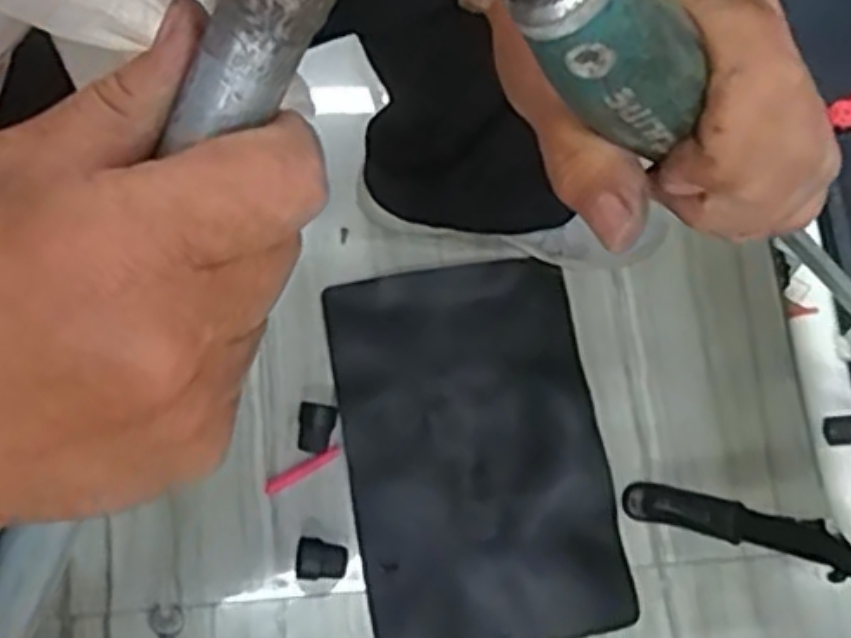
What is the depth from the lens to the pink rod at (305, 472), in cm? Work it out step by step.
Edges: (265, 492), (340, 449)
True span parallel to the image plane ≈ 6.8 cm
Span in the image = √((340 − 265)² + (492 − 449)²) = 86 px
Focal length ≈ 970 px
Depth = focal length × true span ÷ span in the image = 970 × 6.8 ÷ 86 = 76.7 cm
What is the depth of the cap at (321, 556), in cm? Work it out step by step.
Edges: (294, 559), (348, 559)
True span parallel to the image plane ≈ 4.0 cm
Span in the image = 348 − 294 = 54 px
Depth = focal length × true span ÷ span in the image = 970 × 4.0 ÷ 54 = 71.9 cm
